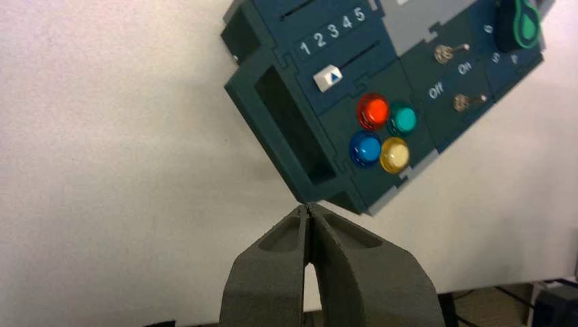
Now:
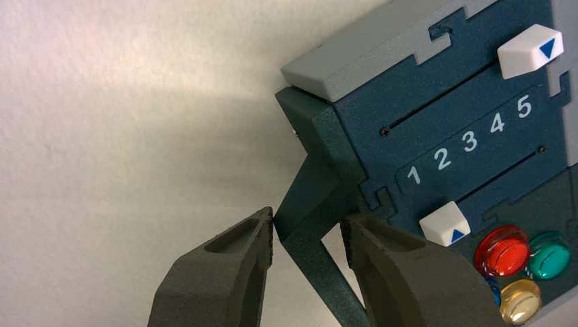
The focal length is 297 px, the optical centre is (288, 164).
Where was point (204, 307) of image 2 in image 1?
on the gripper
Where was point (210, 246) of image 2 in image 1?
on the gripper
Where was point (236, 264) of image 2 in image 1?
on the gripper
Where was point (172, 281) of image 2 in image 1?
on the gripper
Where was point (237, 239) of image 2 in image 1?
on the gripper
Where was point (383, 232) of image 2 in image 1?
on the gripper
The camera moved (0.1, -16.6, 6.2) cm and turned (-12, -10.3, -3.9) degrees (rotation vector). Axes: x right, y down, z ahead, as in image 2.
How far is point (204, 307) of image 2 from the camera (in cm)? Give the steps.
Match in image 1: it moves with the camera, so can't triangulate
Depth by eye ≈ 6.9 cm
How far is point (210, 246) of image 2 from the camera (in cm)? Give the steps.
Match in image 1: it moves with the camera, so can't triangulate
Depth by eye ≈ 9.2 cm
